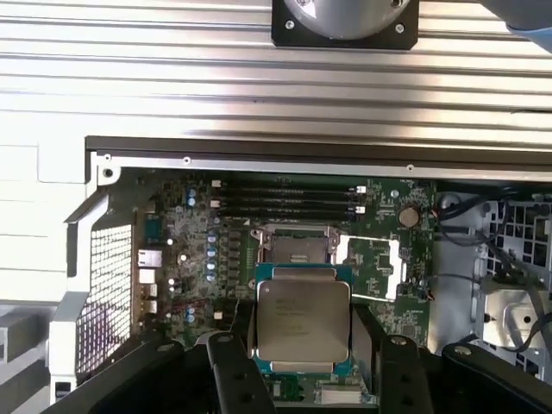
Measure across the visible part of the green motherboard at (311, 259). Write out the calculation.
Physical span ≈ 28.5 cm
Endpoints: (163, 259), (431, 259)
Span in the image = 431 − 163 = 268 px
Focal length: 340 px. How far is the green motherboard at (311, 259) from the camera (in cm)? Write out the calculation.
Distance from the camera = focal length × physical span ÷ span in the image = 340 × 28.5 ÷ 268 = 36.2 cm
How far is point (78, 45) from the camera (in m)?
0.22
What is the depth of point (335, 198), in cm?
36.0
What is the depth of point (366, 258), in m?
0.36
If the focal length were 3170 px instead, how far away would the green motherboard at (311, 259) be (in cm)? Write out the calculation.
Distance from the camera = focal length × physical span ÷ span in the image = 3170 × 28.5 ÷ 268 = 337.1 cm
